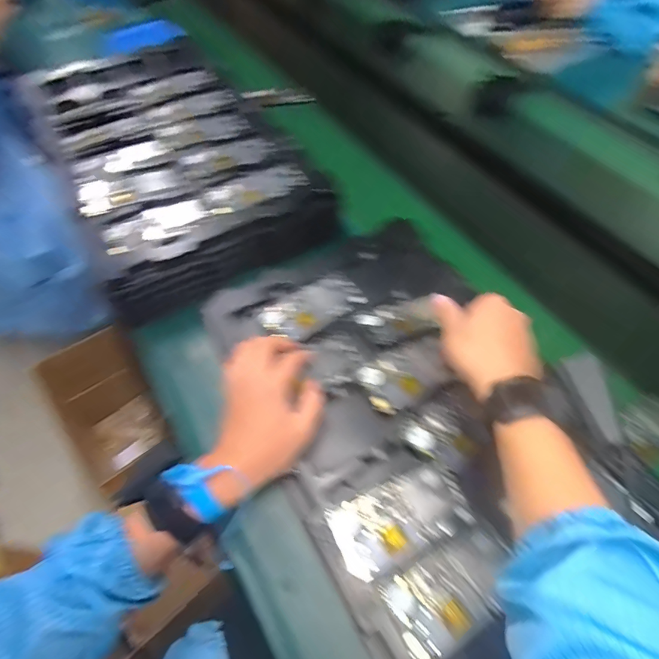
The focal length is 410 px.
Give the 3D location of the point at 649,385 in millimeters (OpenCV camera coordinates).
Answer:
(775, 136, 998)

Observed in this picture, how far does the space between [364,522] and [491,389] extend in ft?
0.576

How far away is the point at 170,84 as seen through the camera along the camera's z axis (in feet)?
2.437

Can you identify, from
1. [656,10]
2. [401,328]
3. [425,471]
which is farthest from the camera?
[656,10]

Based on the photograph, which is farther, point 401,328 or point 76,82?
point 76,82

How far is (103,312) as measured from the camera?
3.609 feet

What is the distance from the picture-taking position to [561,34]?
1.096 metres

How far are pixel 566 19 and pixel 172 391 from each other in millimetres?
1346

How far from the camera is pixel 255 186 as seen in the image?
58.3cm

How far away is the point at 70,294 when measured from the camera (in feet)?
3.340

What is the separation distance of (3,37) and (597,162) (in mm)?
1447

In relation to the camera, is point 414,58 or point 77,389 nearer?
point 77,389

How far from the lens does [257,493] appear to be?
0.407 m

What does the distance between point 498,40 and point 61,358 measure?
4.717 feet

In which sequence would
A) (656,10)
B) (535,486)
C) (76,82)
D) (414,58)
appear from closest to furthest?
(535,486), (76,82), (656,10), (414,58)

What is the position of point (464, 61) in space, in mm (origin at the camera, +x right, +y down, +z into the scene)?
(443, -882, 1359)

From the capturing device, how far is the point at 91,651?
34.7 centimetres

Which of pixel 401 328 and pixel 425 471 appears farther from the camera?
pixel 401 328

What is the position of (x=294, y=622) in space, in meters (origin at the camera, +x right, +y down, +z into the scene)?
(-0.031, 0.259, 0.366)

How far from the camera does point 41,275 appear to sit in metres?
0.950

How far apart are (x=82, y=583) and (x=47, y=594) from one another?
24mm

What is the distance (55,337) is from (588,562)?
1.289m

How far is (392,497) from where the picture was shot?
0.403m
